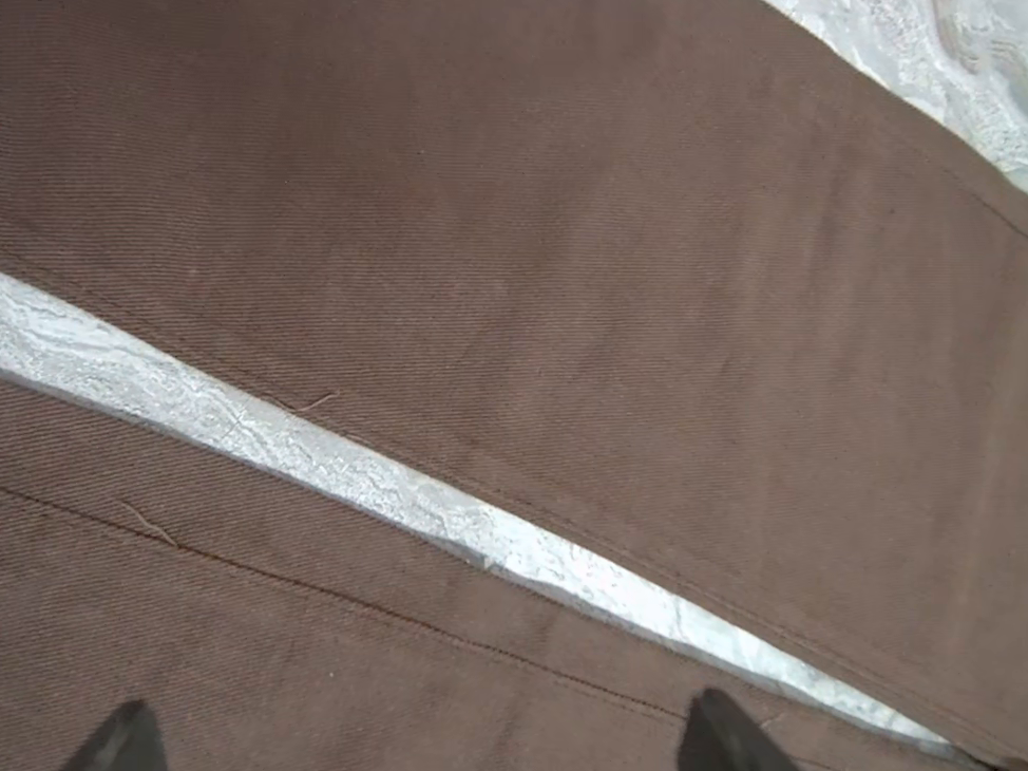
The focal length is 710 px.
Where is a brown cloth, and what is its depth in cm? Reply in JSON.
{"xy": [247, 46], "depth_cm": 23.4}
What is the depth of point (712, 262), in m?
0.281
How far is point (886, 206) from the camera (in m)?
0.308
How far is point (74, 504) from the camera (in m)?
0.211
